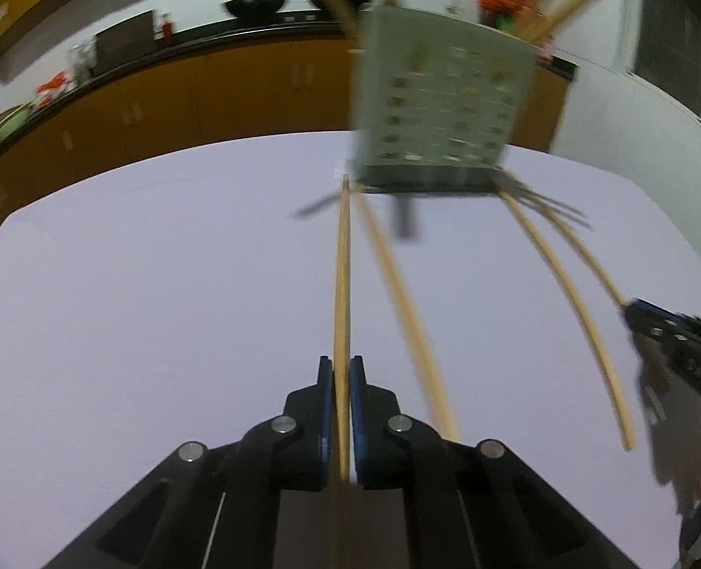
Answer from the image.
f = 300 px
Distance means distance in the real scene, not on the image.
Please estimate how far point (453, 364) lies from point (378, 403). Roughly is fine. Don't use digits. seven centimetres
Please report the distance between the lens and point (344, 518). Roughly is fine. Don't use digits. nine centimetres
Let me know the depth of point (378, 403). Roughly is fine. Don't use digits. nine centimetres
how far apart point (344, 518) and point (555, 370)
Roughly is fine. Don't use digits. thirteen centimetres
